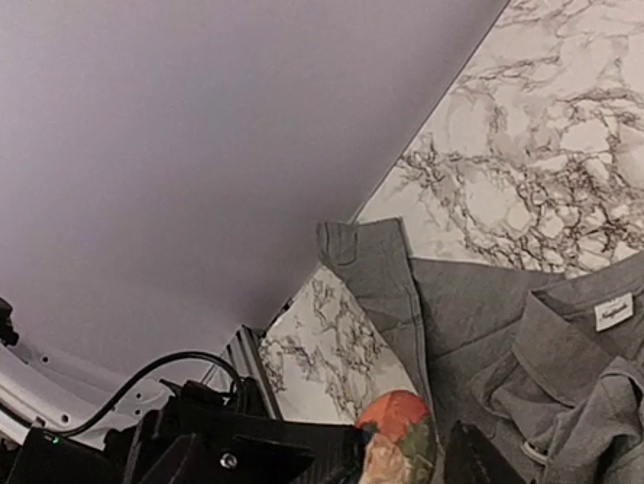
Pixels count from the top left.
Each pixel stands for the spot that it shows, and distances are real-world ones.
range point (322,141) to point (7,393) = 53.4 cm.
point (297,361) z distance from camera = 63.5 cm.
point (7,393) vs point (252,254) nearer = Point (7,393).
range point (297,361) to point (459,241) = 26.4 cm.
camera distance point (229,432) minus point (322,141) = -52.5 cm.
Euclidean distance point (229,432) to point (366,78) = 60.7 cm.
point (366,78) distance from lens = 69.8 cm.
